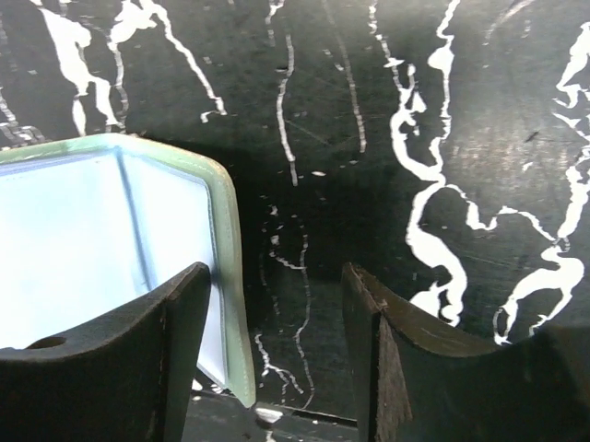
- What distance separates the spot at (231, 54) from the camera? No need to be exact.
- about 0.14 m
- What distance separates the spot at (346, 382) from the camera? No need to be exact.
- about 0.20 m
- What distance separates the spot at (156, 252) from the camera? No need to be exact.
- about 0.18 m
- What distance separates the spot at (158, 349) from the camera? No need to be exact.
- about 0.09 m
- What distance separates the spot at (567, 297) from the camera? No need to be exact.
- about 0.15 m
